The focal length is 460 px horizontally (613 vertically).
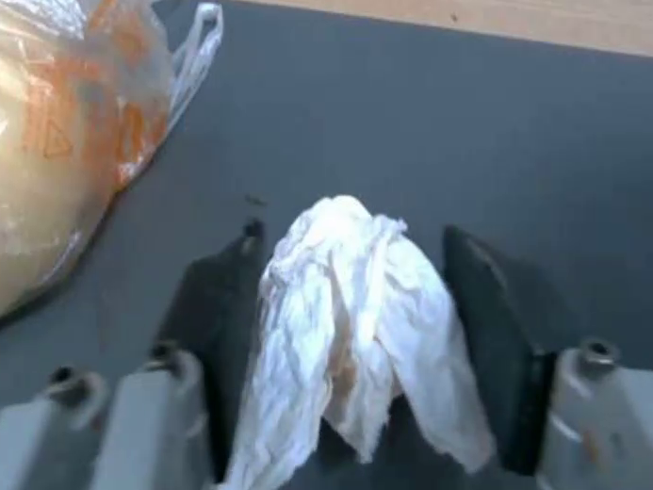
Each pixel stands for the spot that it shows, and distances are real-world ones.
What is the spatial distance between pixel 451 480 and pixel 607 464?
5.8cm

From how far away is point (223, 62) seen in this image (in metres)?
0.197

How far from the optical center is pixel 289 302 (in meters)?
0.107

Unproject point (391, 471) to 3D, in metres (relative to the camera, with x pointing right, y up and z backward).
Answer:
(0.017, -0.046, -0.122)

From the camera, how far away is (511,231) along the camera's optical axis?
167 millimetres

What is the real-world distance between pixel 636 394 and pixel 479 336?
0.036 meters

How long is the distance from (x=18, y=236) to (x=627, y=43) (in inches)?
11.17

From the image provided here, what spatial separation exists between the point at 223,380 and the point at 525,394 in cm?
5.6

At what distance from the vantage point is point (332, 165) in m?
0.174

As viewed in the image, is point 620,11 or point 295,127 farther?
point 620,11

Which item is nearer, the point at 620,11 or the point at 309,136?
the point at 309,136

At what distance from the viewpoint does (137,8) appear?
0.139m

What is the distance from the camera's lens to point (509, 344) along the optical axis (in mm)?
89

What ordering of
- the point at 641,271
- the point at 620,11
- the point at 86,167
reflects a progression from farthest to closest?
1. the point at 620,11
2. the point at 641,271
3. the point at 86,167

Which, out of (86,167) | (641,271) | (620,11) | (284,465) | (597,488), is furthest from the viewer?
(620,11)

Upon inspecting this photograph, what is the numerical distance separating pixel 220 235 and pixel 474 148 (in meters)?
0.105

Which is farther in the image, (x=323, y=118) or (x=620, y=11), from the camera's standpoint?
(x=620, y=11)

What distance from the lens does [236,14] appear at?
0.216 meters

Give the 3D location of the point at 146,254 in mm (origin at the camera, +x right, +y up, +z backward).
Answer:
(-58, -2, -146)

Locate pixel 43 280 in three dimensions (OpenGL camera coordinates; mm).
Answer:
(-79, -7, -126)

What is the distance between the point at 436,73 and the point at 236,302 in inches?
5.86

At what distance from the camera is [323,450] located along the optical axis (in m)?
0.122

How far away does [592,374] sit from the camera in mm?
78
